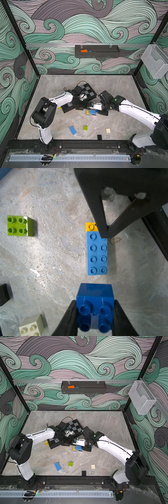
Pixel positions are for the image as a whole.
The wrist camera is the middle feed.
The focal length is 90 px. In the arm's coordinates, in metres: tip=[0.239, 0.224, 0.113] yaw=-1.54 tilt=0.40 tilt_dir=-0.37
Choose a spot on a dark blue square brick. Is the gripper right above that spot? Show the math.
Dark blue square brick: pixel (95, 307)
Spot straight below the gripper: (93, 304)
Offset right in the image: about -0.002 m
Offset up in the image: about 0.008 m, after correcting for the viewing angle (in raw pixels, the point is below the landing spot)
Image right, in the arm's axes = (cos(yaw), sin(yaw)) = (cos(-1.54), sin(-1.54)) = (0.031, -1.000)
Image up, in the arm's axes = (-sin(yaw), cos(yaw)) = (1.000, 0.031)
Move = offset right * image right + offset up * image up = -0.002 * (0.031, -1.000) + 0.008 * (1.000, 0.031) = (0.008, 0.002) m
Goal = tip + move = (0.239, 0.224) + (0.008, 0.002) = (0.247, 0.226) m
Distance to move = sqrt(0.008^2 + 0.002^2) = 0.008 m
Lined up (within 0.02 m)? 0.008 < 0.02, so yes
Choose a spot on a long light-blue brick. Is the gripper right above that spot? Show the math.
Long light-blue brick: pixel (96, 253)
Spot straight below the gripper: (93, 304)
Offset right in the image: about 0.012 m
Offset up in the image: about 0.042 m
Image right, in the arm's axes = (cos(yaw), sin(yaw)) = (cos(-1.54), sin(-1.54)) = (0.031, -1.000)
Image up, in the arm's axes = (-sin(yaw), cos(yaw)) = (1.000, 0.031)
Move = offset right * image right + offset up * image up = 0.012 * (0.031, -1.000) + 0.042 * (1.000, 0.031) = (0.042, -0.011) m
Goal = tip + move = (0.239, 0.224) + (0.042, -0.011) = (0.281, 0.213) m
Distance to move = sqrt(0.042^2 + (-0.011)^2) = 0.043 m
Lined up (within 0.02 m)? 0.043 >= 0.02, so no
